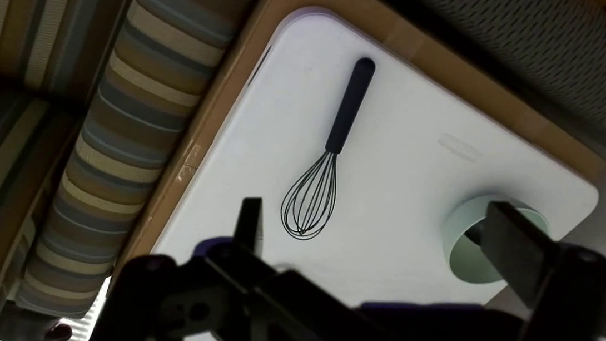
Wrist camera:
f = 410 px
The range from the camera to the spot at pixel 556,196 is 646 millimeters.
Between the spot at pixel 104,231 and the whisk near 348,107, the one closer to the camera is the whisk near 348,107.
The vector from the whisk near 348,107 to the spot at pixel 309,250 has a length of 257 millimeters.
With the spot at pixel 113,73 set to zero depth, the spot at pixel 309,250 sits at 116 millimeters.
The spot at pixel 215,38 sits 518 millimeters from the camera.
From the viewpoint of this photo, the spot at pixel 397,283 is 724 millimeters away.
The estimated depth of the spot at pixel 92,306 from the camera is 743 millimeters.
